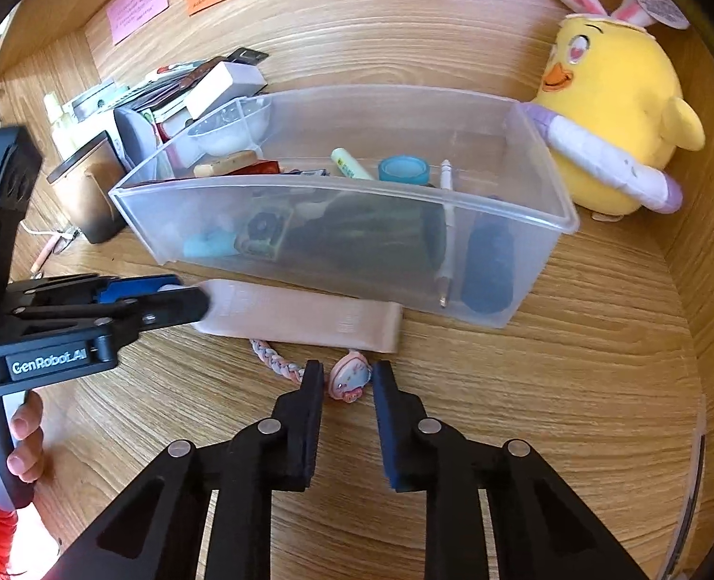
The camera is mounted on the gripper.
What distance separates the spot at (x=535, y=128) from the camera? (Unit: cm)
12.6
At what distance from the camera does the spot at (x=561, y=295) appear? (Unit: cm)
14.3
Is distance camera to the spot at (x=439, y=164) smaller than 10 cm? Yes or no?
No
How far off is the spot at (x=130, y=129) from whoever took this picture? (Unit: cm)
22.0
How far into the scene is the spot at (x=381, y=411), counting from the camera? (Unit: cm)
9.1
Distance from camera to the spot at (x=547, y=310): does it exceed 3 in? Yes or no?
Yes
